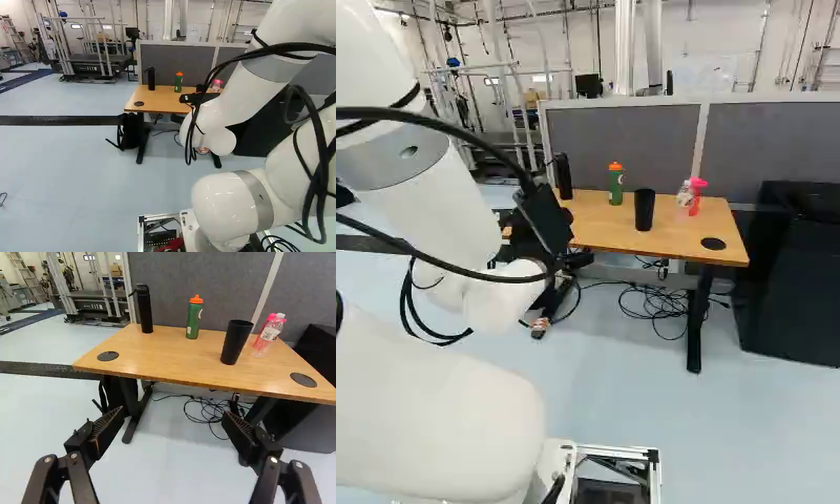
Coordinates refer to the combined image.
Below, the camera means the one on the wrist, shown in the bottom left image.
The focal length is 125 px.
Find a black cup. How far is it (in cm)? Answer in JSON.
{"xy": [236, 342], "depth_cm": 46.1}
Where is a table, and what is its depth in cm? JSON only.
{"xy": [173, 371], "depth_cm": 50.0}
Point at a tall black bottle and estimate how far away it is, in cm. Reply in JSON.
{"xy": [145, 310], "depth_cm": 68.8}
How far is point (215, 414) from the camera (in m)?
1.141
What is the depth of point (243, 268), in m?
0.648
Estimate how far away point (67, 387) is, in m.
1.357
